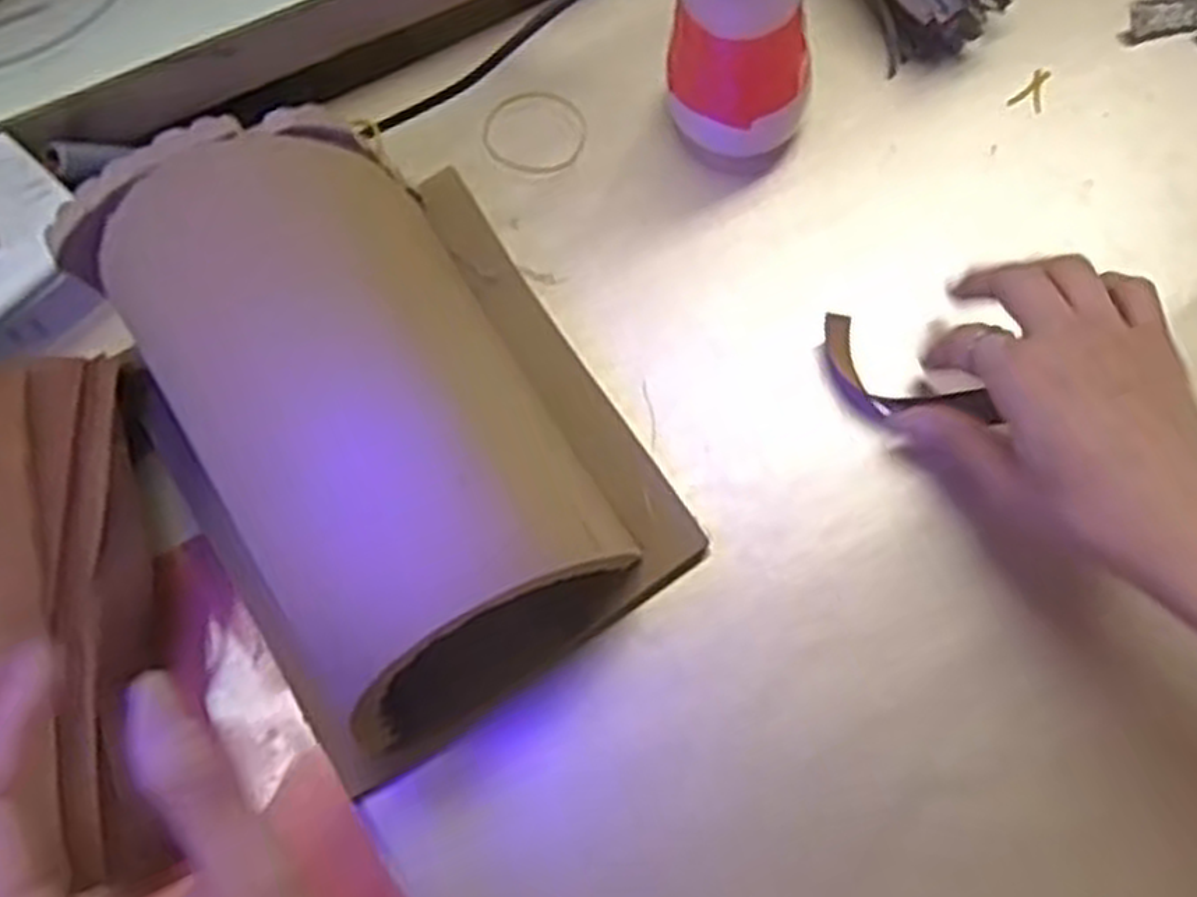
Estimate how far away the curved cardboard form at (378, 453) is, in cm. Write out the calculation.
Opposite edges: (166, 133), (538, 679)
Actual size ≈ 24.5 cm
Size in the image = √((538 − 166)² + (679 − 133)²) = 661 px
Focal length ≈ 1070 px
Depth = focal length × actual size ÷ size in the image = 1070 × 24.5 ÷ 661 = 39.7 cm
